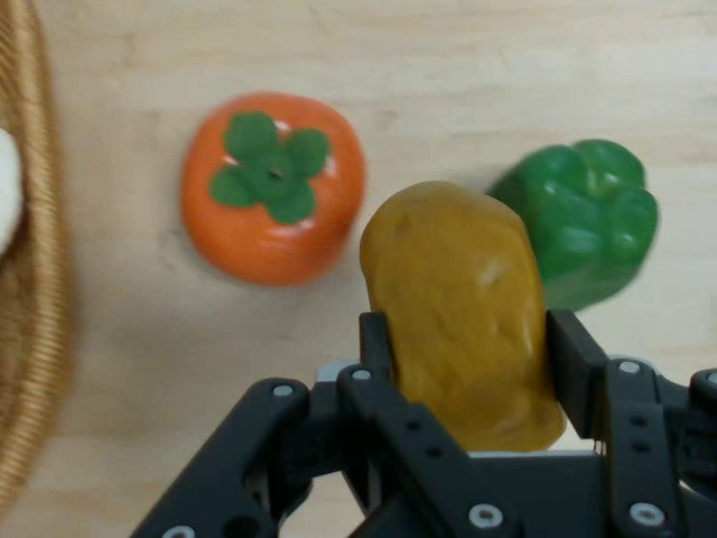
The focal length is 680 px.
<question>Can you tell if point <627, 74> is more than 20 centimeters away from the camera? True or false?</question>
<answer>true</answer>
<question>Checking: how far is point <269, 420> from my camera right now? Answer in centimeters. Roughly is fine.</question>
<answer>13</answer>
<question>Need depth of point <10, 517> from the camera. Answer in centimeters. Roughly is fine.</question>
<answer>31</answer>
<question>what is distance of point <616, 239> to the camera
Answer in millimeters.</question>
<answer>255</answer>
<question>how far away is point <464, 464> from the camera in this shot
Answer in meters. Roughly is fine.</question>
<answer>0.10</answer>
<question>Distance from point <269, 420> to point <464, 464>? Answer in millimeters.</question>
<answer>41</answer>
